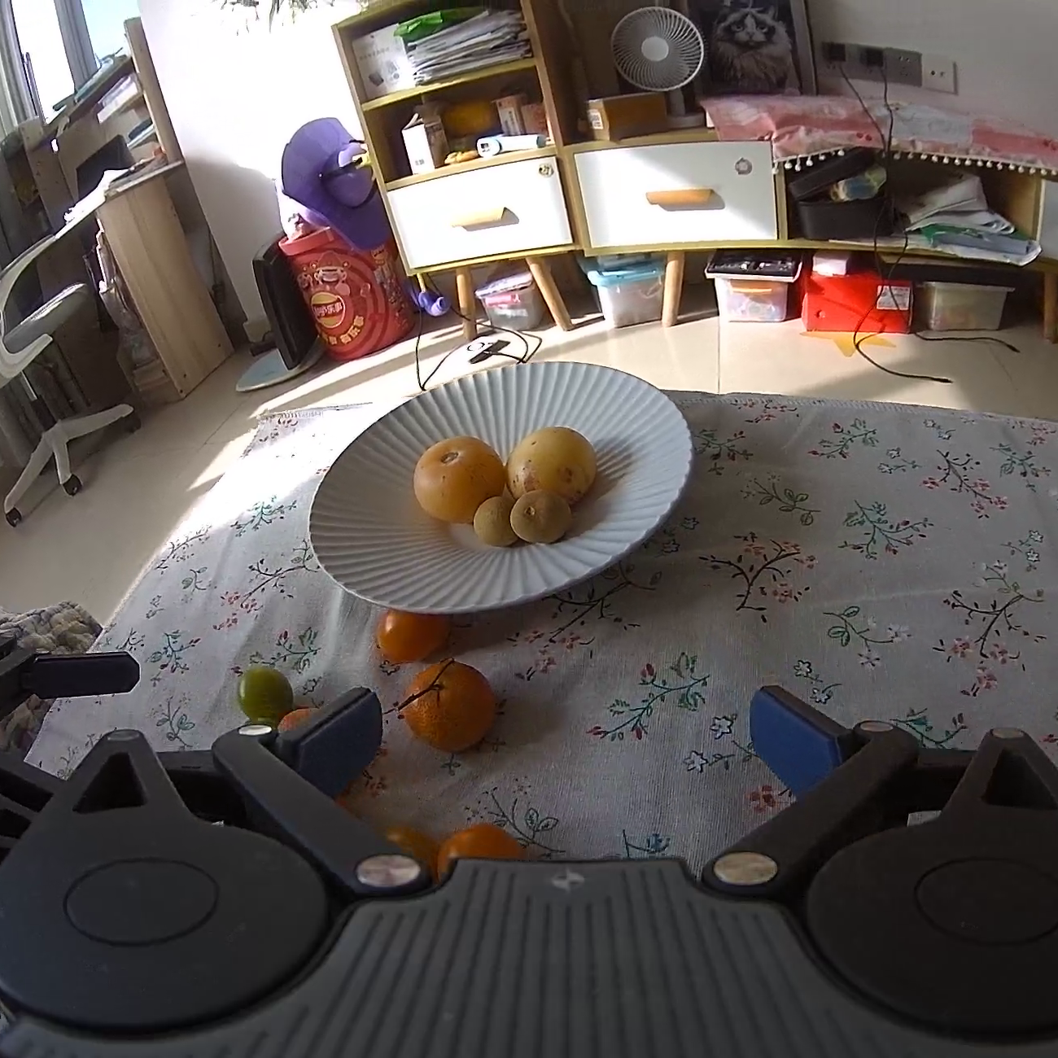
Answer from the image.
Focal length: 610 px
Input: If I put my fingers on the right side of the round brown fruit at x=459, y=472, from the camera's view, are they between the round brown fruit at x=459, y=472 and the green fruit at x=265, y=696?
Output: no
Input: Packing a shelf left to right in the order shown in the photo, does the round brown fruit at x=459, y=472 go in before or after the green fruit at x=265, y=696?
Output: after
